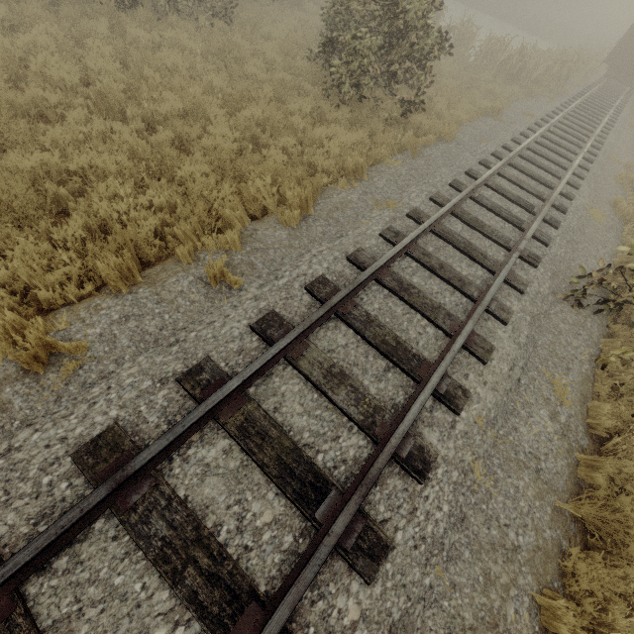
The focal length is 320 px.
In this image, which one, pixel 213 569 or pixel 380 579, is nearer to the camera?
pixel 213 569

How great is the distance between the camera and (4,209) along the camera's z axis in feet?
14.2

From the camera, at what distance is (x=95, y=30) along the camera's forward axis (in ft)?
26.7

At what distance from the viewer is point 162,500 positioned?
2.58 m

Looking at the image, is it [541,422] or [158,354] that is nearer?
[158,354]

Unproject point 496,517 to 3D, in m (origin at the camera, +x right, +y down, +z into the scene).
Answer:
(1.89, 2.11, 3.34)

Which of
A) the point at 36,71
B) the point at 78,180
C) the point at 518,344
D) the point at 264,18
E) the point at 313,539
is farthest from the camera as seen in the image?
the point at 264,18

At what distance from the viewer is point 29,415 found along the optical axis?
2879 millimetres

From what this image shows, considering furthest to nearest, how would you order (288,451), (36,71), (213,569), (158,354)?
1. (36,71)
2. (158,354)
3. (288,451)
4. (213,569)

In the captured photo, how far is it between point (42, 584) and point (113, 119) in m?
7.88

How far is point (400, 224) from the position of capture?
587 centimetres

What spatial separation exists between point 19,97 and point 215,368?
20.6ft

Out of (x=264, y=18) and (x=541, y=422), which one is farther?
(x=264, y=18)

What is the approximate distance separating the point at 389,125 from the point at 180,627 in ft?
37.3

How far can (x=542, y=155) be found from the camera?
393 inches

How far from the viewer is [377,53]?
884cm

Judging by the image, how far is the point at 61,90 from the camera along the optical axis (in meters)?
6.82

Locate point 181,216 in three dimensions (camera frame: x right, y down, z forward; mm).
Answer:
(-2258, -1679, 5293)

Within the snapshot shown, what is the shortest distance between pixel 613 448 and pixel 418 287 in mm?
3549

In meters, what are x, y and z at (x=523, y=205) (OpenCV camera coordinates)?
(4.87, -2.63, 7.48)

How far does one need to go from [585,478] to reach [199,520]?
4.62 metres

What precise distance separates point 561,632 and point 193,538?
11.2ft

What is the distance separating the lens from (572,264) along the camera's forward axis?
269 inches
